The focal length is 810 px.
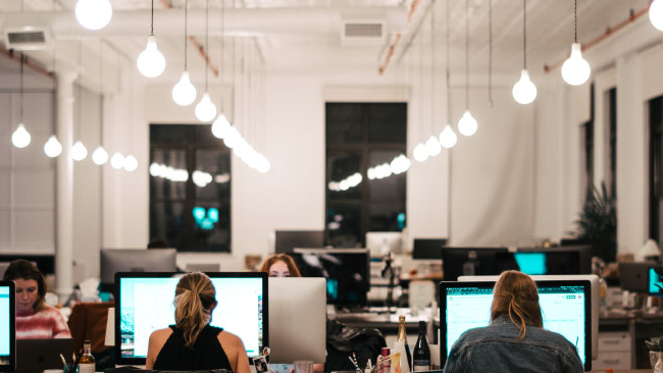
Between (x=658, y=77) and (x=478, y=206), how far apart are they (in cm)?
526

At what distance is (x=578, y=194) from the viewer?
13.5 metres

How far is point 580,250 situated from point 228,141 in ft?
14.0

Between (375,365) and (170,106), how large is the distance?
1141 centimetres

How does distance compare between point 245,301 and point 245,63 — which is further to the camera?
point 245,63

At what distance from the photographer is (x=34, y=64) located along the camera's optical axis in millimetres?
11837

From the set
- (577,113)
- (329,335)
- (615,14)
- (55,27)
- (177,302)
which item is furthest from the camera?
(577,113)

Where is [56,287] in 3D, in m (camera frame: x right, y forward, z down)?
(-3.81, 11.40, 1.40)

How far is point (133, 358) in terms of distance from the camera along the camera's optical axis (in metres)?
3.82

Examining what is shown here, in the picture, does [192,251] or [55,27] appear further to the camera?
[192,251]

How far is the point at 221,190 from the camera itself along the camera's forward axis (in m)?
15.2

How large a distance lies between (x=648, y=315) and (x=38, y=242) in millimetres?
10899

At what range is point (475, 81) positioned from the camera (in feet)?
49.1

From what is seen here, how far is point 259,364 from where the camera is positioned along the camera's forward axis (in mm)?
3753

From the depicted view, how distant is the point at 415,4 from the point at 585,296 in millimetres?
6174

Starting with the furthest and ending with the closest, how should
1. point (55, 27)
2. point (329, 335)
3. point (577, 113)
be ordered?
point (577, 113) > point (55, 27) > point (329, 335)

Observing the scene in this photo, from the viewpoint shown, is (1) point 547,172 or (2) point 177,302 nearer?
(2) point 177,302

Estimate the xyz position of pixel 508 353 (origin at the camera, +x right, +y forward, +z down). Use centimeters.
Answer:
(64, 290, 60)

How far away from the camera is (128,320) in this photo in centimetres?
381

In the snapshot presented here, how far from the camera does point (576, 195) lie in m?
13.5

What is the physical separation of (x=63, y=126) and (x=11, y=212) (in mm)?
3621

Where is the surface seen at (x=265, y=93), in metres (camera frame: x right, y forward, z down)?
(-1.23, 15.09, -1.75)

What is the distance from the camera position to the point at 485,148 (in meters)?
14.9
